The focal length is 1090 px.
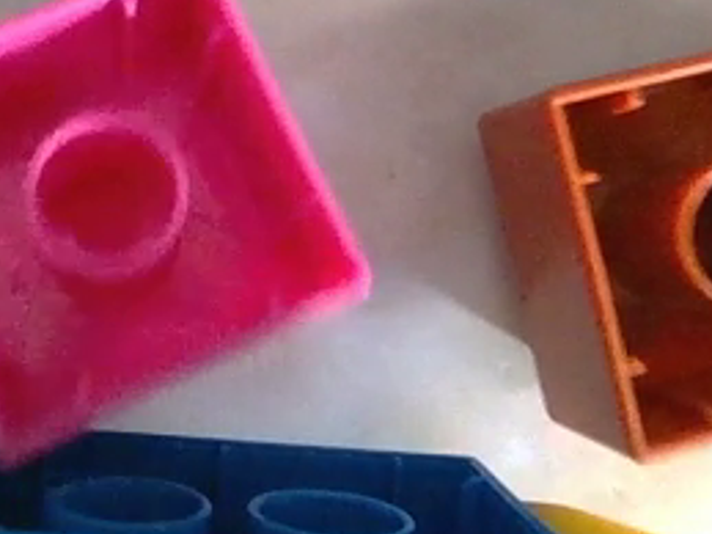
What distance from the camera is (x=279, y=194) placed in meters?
0.09

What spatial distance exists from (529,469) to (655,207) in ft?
0.11

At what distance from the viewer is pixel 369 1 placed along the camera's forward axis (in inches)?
4.42

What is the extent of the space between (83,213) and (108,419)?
28 millimetres

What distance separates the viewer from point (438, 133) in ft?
0.37

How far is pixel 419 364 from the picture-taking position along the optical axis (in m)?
0.11

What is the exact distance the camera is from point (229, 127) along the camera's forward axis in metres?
0.09

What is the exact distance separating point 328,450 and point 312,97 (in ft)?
0.12

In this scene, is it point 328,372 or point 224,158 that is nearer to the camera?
point 224,158

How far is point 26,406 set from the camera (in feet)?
0.28

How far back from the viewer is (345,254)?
0.285ft

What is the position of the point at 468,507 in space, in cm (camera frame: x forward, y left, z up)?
(9.6, -0.9, -2.0)

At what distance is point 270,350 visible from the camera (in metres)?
0.11

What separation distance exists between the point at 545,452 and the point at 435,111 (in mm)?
37

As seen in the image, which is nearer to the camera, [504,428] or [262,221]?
[262,221]

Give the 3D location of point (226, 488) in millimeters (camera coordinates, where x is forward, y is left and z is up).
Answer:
(98, 12, -20)

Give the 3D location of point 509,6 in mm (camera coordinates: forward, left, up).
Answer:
(115, -16, 27)

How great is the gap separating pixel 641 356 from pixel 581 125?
2.3 cm

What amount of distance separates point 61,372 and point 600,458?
0.195ft

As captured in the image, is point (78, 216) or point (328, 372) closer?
point (78, 216)

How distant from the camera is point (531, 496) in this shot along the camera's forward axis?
0.12m
